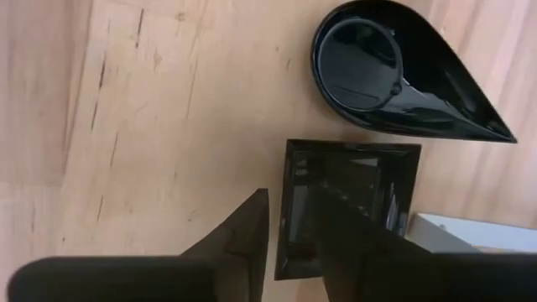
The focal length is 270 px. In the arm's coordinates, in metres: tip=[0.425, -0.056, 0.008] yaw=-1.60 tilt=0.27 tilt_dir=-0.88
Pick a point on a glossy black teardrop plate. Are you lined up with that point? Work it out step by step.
Glossy black teardrop plate: at (377, 43)
Where the gripper would land: (289, 195)
Offset right in the image ≈ 0.036 m
Offset up in the image ≈ 0.062 m
Image right, in the arm's axes = (cos(yaw), sin(yaw)) = (cos(-1.60), sin(-1.60)) = (-0.029, -1.000)
Image up, in the arm's axes = (-sin(yaw), cos(yaw)) = (1.000, -0.029)
Move = offset right * image right + offset up * image up = 0.036 * (-0.029, -1.000) + 0.062 * (1.000, -0.029) = (0.061, -0.038) m
Goal = tip + move = (0.425, -0.056) + (0.061, -0.038) = (0.486, -0.094) m
Distance to move = sqrt(0.061^2 + (-0.038)^2) = 0.072 m
Lined up (within 0.02 m)? 0.072 >= 0.02, so no
